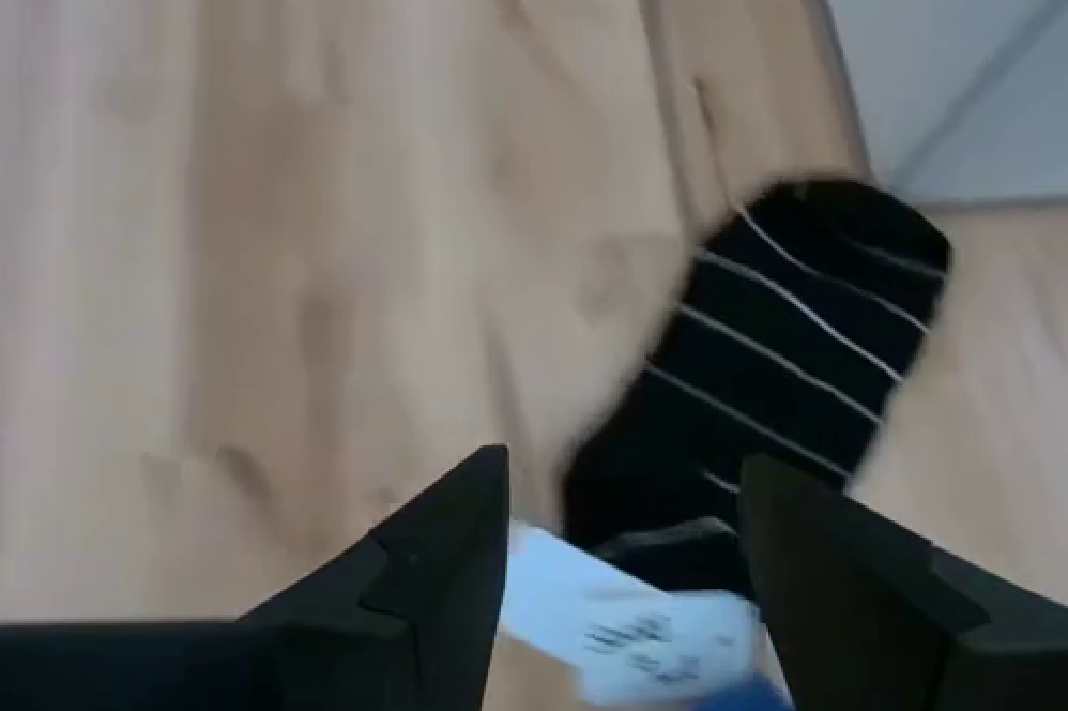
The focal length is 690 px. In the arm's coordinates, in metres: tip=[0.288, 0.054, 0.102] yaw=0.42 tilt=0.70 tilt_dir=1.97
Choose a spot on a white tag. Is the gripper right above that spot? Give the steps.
White tag: pixel (623, 613)
Spot straight below the gripper: (592, 539)
Offset right in the image ≈ 0.008 m
Offset up in the image ≈ -0.021 m
Image right, in the arm's axes = (cos(yaw), sin(yaw)) = (cos(0.42), sin(0.42)) = (0.913, 0.408)
Image up, in the arm's axes = (-sin(yaw), cos(yaw)) = (-0.408, 0.913)
Move = offset right × image right + offset up × image up = 0.008 × (0.913, 0.408) + (-0.021) × (-0.408, 0.913) = (0.016, -0.016) m
New position = tip + move = (0.288, 0.054) + (0.016, -0.016) = (0.304, 0.038) m
Length of the move = √(0.016² + (-0.016)²) = 0.023 m
Lined up (within 0.02 m)? 0.023 ≥ 0.02, so no
